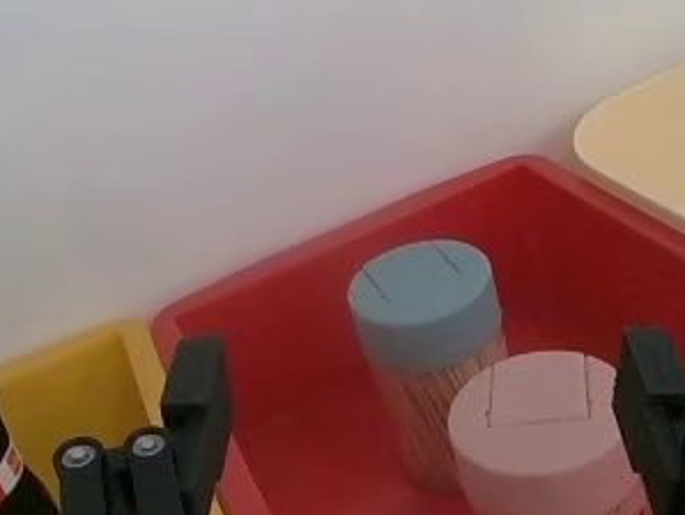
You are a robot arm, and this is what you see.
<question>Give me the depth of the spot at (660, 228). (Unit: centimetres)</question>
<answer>32.9cm</answer>
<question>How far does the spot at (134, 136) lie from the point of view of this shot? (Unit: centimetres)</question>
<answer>37.2cm</answer>
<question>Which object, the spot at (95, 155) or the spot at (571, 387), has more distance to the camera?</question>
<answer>The spot at (95, 155)</answer>
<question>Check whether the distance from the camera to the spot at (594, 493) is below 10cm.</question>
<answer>Nope</answer>
